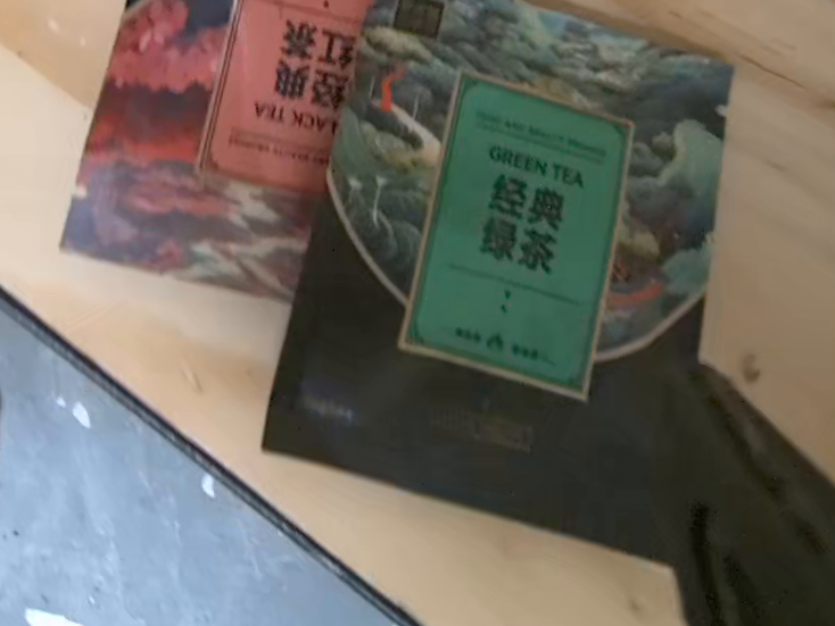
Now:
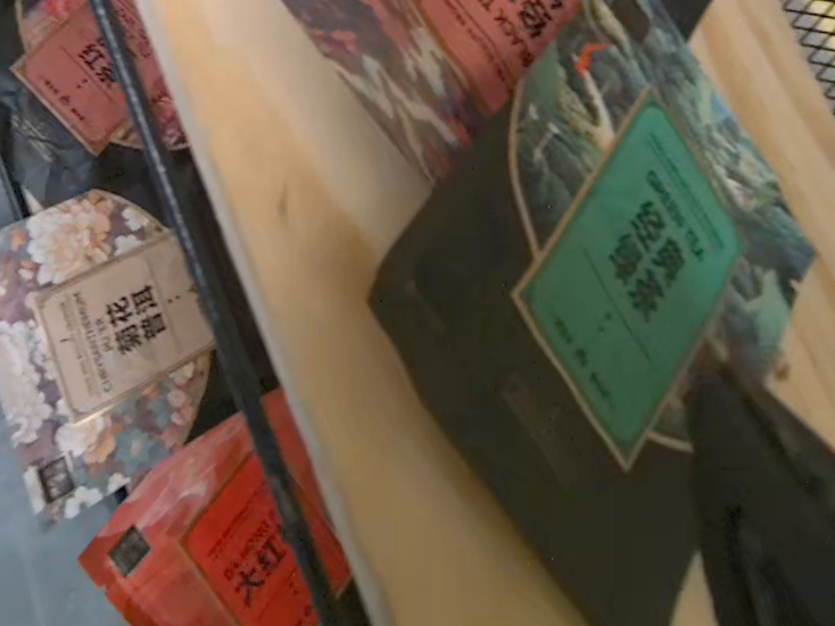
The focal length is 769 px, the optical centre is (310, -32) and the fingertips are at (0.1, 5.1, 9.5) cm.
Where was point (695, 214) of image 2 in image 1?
[557, 148]
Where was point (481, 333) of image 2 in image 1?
[389, 391]
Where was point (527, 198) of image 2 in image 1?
[378, 259]
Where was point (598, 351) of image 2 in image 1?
[511, 327]
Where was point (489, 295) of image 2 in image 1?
[381, 358]
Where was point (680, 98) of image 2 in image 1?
[507, 45]
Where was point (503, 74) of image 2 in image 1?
[323, 160]
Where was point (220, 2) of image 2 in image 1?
[73, 277]
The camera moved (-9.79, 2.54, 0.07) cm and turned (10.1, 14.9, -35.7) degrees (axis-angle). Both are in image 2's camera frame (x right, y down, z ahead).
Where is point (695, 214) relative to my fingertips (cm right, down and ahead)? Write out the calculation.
Match in image 1: (557, 148)
Lens distortion: small
Without the rotation = (557, 148) rotated by (-10.1, -14.9, 35.7) degrees = (173, 340)
Shift in x = 173 - 695 = -522 px
Pixels from centre = 173 - 310 = -137 px
Depth = (focal length * move right - pixels from centre * move ahead) / shift = (769 * (-9.79) - (-137) * 0.07) / (-522) = (-7528.51 - (-9.59)) / (-522) = -7518.92 / (-522) = 14.4 cm
Right of the camera ~ 7.2 cm
Down from the camera ~ 4.3 cm
From the fingertips = (right, down, depth) - fingertips = (7.2, 4.3, 14.4) - (0.1, 5.1, 9.5) = (7.1, -0.8, 4.9) cm
Would closing now pinch that exact spot? no
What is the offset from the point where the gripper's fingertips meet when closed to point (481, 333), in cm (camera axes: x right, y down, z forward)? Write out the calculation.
Match in image 1: (389, 391)
Lens distortion: small
Without the rotation = (389, 391) rotated by (-10.1, -14.9, 35.7) degrees = (-162, 504)
Shift in x = -162 - 481 = -643 px
Pixels from centre = -162 - 310 = -472 px
Depth = (focal length * move right - pixels from centre * move ahead) / shift = (769 * (-9.79) - (-472) * 0.07) / (-643) = (-7528.51 - (-33.04)) / (-643) = -7495.47 / (-643) = 11.7 cm
Right of the camera ~ 2.6 cm
Down from the camera ~ 5.2 cm
From the fingertips = (right, down, depth) - fingertips = (2.6, 5.2, 11.7) - (0.1, 5.1, 9.5) = (2.5, 0.1, 2.2) cm
Would closing now pinch that exact spot? no
